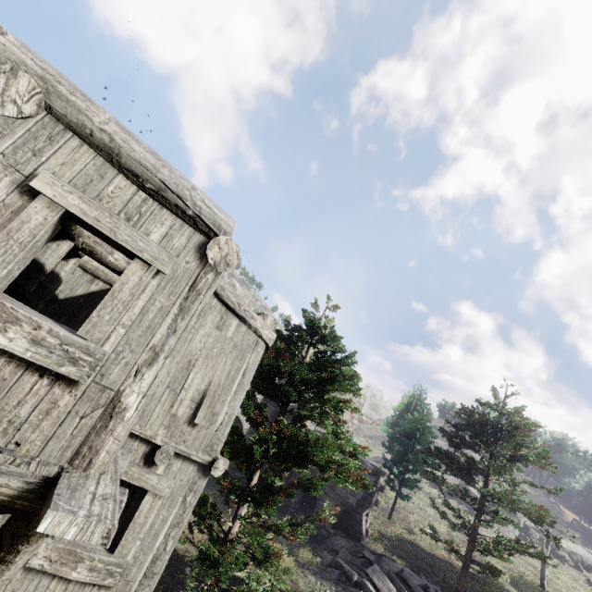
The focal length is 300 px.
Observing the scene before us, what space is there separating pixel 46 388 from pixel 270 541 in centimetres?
905

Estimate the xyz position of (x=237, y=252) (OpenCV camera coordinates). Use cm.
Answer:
(-72, -54, 362)

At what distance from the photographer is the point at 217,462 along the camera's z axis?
17.9 feet

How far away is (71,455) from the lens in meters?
2.61

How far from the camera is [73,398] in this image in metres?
2.65

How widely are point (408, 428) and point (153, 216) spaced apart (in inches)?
1039

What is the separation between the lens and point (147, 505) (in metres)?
4.90

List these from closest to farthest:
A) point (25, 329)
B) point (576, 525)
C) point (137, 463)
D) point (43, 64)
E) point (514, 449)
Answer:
1. point (25, 329)
2. point (43, 64)
3. point (137, 463)
4. point (514, 449)
5. point (576, 525)

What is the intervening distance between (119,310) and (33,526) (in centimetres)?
201

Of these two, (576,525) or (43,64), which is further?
(576,525)

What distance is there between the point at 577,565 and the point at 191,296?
57.3 m

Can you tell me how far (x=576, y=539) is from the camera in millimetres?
48094

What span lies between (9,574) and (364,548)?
18.3 metres

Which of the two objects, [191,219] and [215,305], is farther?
[215,305]

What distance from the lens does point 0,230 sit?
8.19ft

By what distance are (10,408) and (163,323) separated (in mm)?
1330

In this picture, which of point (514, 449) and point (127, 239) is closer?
point (127, 239)

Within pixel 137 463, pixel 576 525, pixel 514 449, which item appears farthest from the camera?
pixel 576 525

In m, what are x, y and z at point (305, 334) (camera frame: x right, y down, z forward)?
(0.34, 1.33, 10.27)

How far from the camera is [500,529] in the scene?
34.8m

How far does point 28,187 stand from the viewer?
2.63 m

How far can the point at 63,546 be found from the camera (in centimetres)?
421

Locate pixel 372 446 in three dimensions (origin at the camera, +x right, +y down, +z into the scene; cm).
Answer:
(1679, 3307, 6512)
